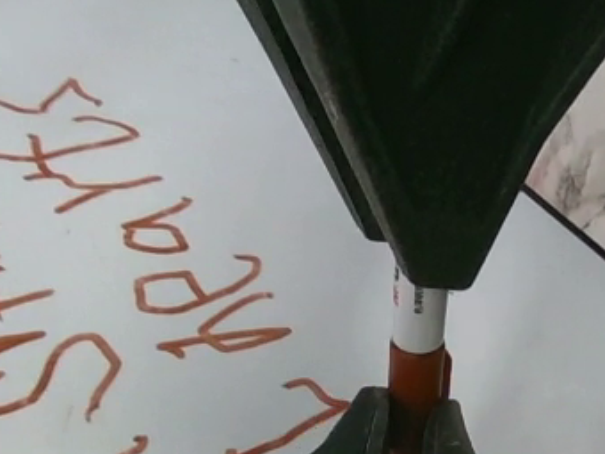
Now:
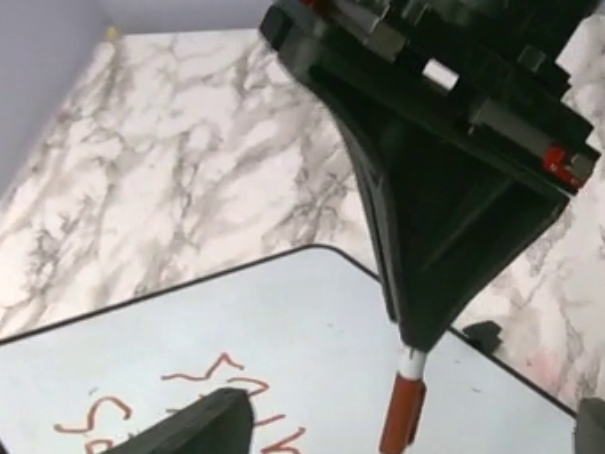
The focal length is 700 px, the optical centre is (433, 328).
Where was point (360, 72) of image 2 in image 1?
moved
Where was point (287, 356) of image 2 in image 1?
[169, 95]
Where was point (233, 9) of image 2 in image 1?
out of view
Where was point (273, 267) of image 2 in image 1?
out of view
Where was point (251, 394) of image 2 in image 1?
[111, 142]
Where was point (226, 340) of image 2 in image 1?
[75, 61]
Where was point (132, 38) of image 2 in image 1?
out of view
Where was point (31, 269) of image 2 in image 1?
out of view
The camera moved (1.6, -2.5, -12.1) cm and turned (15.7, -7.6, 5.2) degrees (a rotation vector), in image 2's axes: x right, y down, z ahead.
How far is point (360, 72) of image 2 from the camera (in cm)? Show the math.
Same point in image 1: it moved, so can't triangulate
Estimated depth ≈ 18.9 cm
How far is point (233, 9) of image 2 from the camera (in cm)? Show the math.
Same point in image 1: out of view, so can't triangulate
Estimated depth ≈ 85.3 cm
